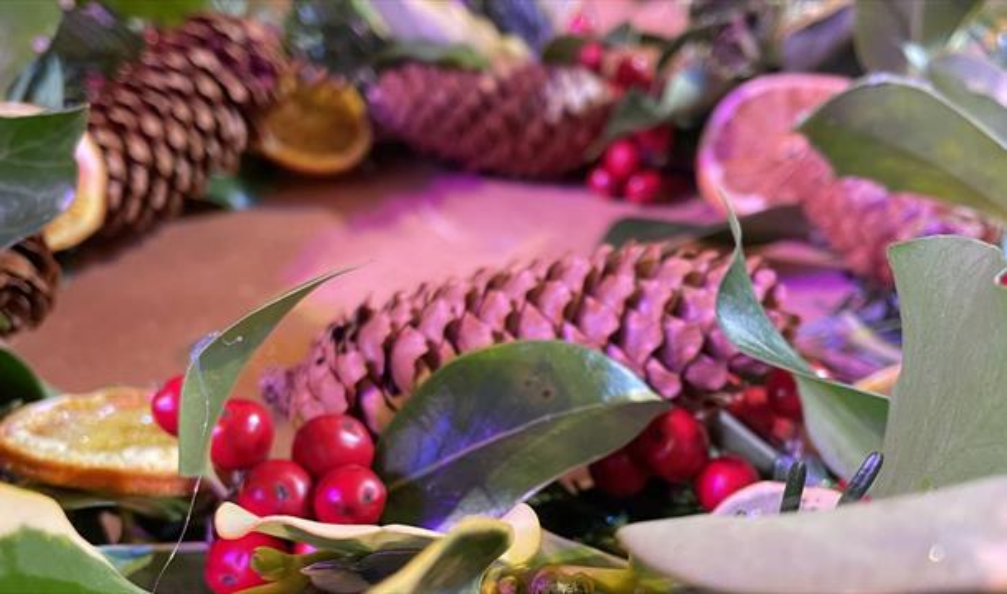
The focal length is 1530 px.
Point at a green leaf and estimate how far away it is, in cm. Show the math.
Location: (504, 428)
Edges: (385, 477), (636, 378)
Size in pixels = sqrt((636 - 385)**2 + (477 - 378)**2) = 270 px
Physical size ~ 4.8 cm
Distance = focal length * physical size / size in pixels = 1530 * 4.8 / 270 = 27.2 cm
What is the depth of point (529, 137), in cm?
50.9
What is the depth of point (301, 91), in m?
0.51
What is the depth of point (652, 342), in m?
0.30
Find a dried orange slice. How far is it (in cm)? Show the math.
Location: (765, 142)
Edges: (718, 207), (816, 75)
Size in pixels = sqrt((816 - 718)**2 + (207 - 75)**2) = 164 px
Physical size ~ 5.1 cm
Distance = focal length * physical size / size in pixels = 1530 * 5.1 / 164 = 47.6 cm
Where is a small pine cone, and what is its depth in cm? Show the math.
Location: (535, 304)
Edges: (263, 378), (778, 294)
Size in pixels = sqrt((778 - 263)**2 + (378 - 294)**2) = 522 px
Physical size ~ 10.4 cm
Distance = focal length * physical size / size in pixels = 1530 * 10.4 / 522 = 30.5 cm
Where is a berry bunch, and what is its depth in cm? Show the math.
Location: (672, 462)
Edges: (591, 464), (756, 472)
Size in pixels = sqrt((756 - 591)**2 + (472 - 464)**2) = 165 px
Physical size ~ 3.2 cm
Distance = focal length * physical size / size in pixels = 1530 * 3.2 / 165 = 29.7 cm
